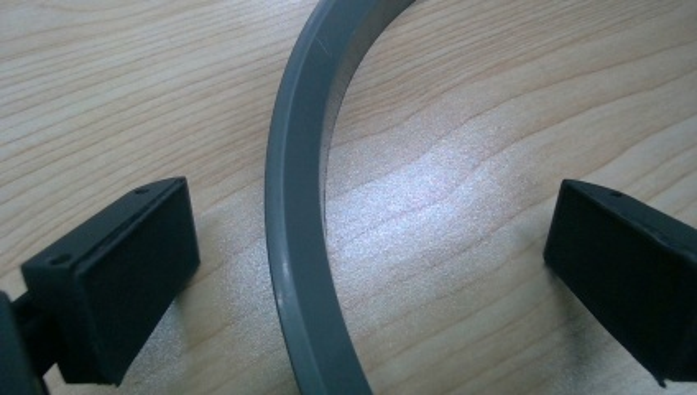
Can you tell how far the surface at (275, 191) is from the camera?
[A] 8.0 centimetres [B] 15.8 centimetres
A
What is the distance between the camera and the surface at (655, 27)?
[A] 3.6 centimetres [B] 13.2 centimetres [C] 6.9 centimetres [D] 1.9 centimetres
B
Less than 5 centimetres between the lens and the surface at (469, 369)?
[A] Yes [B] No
B
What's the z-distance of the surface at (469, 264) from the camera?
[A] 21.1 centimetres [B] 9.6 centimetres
B
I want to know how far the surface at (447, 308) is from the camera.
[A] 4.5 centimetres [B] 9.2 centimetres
B
